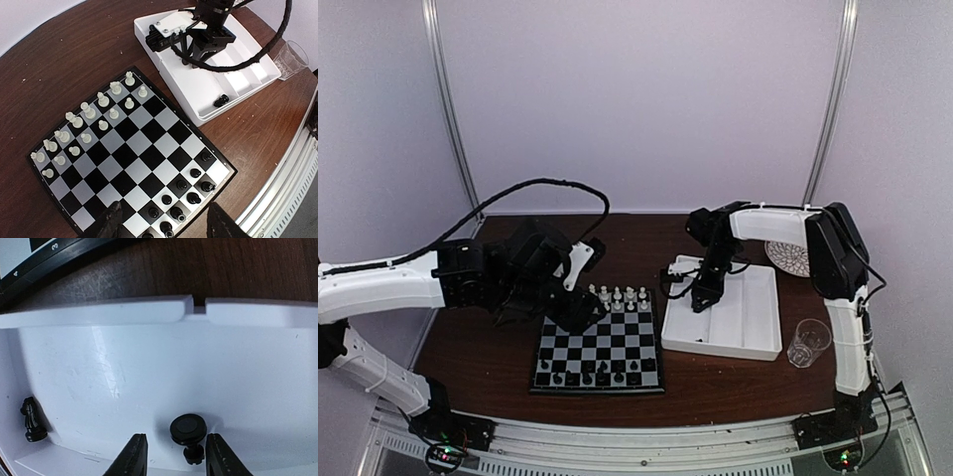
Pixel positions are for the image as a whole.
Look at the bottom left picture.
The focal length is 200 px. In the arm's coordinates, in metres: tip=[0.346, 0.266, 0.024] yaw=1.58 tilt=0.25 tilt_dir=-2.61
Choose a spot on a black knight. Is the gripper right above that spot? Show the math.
Black knight: at (32, 418)
Where the gripper would land: (176, 444)
Error right in the image ~ -0.101 m
Error up in the image ~ -0.003 m
Image right, in the arm's axes = (cos(yaw), sin(yaw)) = (cos(1.58), sin(1.58)) = (-0.009, 1.000)
Image up, in the arm's axes = (-sin(yaw), cos(yaw)) = (-1.000, -0.009)
Move = error right * image right + error up * image up = -0.101 * (-0.009, 1.000) + (-0.003) * (-1.000, -0.009) = (0.004, -0.101) m
Target = tip + move = (0.346, 0.266) + (0.004, -0.101) = (0.350, 0.165) m
Distance to move = sqrt(0.004**2 + (-0.101)**2) = 0.101 m
Lined up (within 0.02 m)? 0.101 >= 0.02, so no
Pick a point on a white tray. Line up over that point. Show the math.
White tray: at (264, 375)
Where the gripper would land: (176, 444)
Error right in the image ~ 0.041 m
Error up in the image ~ 0.037 m
Image right, in the arm's axes = (cos(yaw), sin(yaw)) = (cos(1.58), sin(1.58)) = (-0.009, 1.000)
Image up, in the arm's axes = (-sin(yaw), cos(yaw)) = (-1.000, -0.009)
Move = error right * image right + error up * image up = 0.041 * (-0.009, 1.000) + 0.037 * (-1.000, -0.009) = (-0.037, 0.041) m
Target = tip + move = (0.346, 0.266) + (-0.037, 0.041) = (0.309, 0.307) m
Distance to move = sqrt((-0.037)**2 + 0.041**2) = 0.055 m
Lined up before the move (within 0.02 m)? 0.055 >= 0.02, so no
